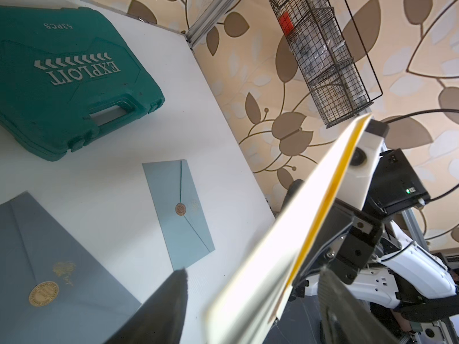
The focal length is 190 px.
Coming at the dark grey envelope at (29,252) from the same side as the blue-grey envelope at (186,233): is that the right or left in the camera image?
right
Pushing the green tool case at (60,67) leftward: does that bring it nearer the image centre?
no
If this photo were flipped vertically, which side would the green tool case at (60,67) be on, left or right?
left
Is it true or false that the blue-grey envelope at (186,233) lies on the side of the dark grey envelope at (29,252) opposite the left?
true
